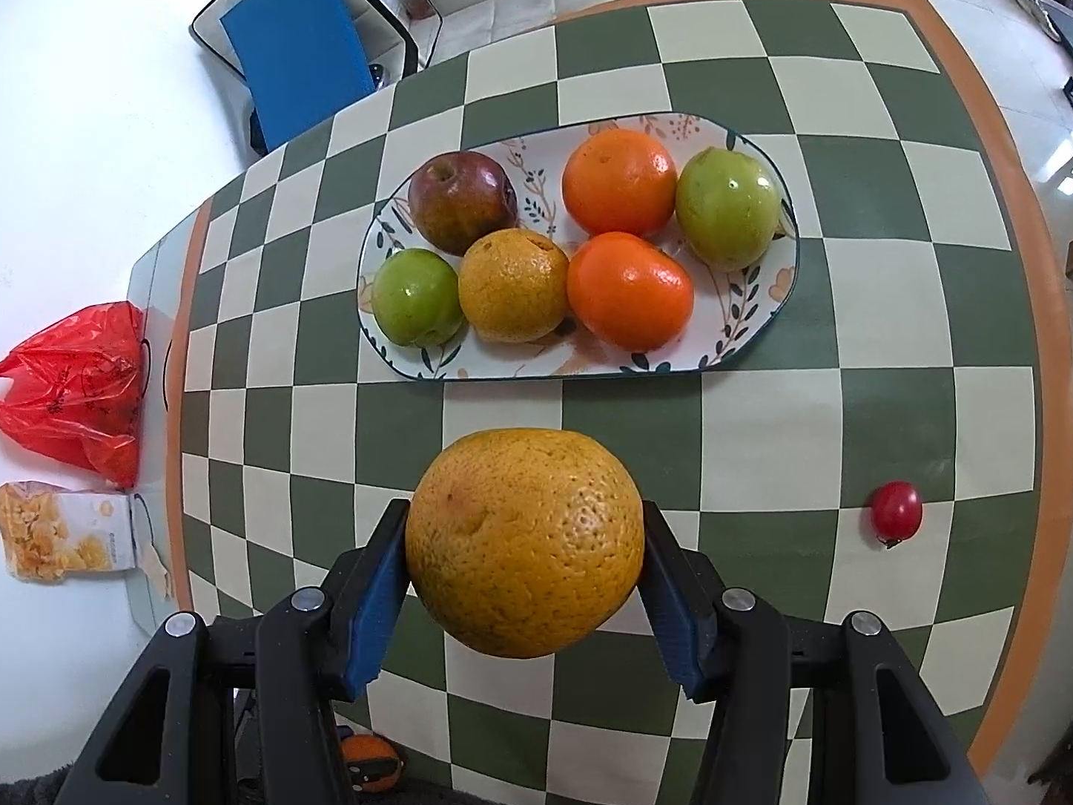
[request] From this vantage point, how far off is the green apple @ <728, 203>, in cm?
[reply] 18.3
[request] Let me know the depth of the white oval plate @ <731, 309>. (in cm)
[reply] 22.1
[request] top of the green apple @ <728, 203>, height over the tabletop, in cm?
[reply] 5.9
